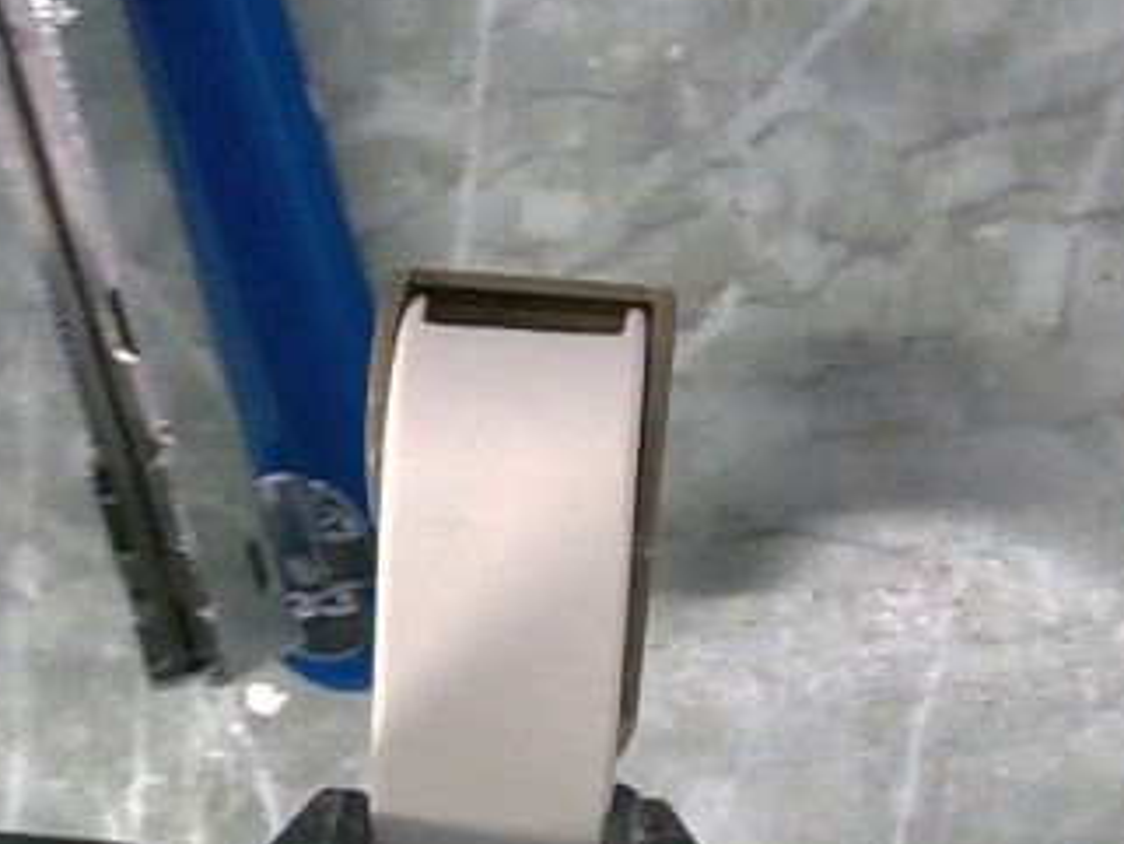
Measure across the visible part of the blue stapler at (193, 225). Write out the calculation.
Actual size ≈ 3.9 cm
Edge pixels: (45, 271), (333, 183)
Size in the image = √((333 − 45)² + (271 − 183)²) = 301 px
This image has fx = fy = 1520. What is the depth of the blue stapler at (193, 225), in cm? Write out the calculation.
Distance from the camera = focal length × actual size ÷ size in the image = 1520 × 3.9 ÷ 301 = 19.7 cm
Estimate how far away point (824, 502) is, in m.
0.188
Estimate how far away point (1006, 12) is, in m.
0.156
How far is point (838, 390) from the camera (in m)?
0.181
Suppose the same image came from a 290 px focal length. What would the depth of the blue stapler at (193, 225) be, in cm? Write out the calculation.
Distance from the camera = focal length × actual size ÷ size in the image = 290 × 3.9 ÷ 301 = 3.8 cm
